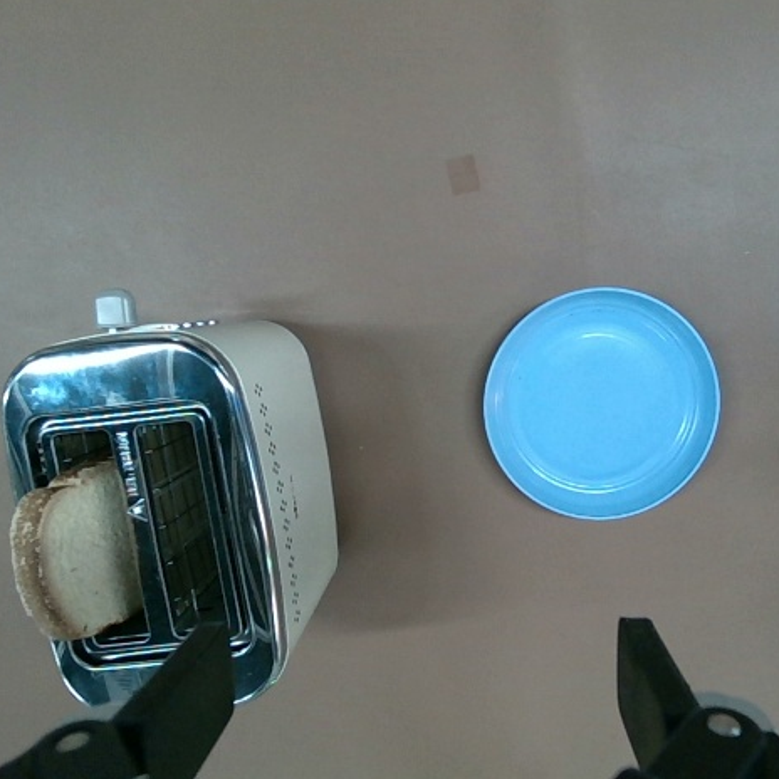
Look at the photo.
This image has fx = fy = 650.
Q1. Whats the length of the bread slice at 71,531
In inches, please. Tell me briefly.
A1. 3.8 inches end to end.

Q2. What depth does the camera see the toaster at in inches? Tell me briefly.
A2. It's roughly 15.3 inches from the lens.

